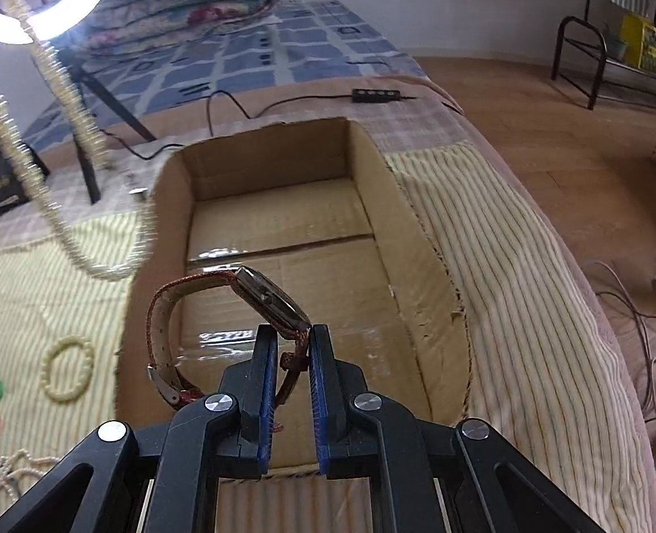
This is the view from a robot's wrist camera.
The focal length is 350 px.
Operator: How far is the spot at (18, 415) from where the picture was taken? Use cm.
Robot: I'd say 18.2 centimetres.
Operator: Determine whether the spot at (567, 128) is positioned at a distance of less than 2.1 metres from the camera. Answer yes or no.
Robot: Yes.
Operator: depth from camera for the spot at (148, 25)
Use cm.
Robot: Roughly 78.5 centimetres from the viewpoint.
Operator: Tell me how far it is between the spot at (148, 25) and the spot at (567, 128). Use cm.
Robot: Roughly 150.7 centimetres in a straight line.
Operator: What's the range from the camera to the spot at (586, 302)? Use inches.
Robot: The spot at (586, 302) sits about 9.1 inches away.
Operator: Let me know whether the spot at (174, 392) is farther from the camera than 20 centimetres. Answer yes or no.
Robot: No.
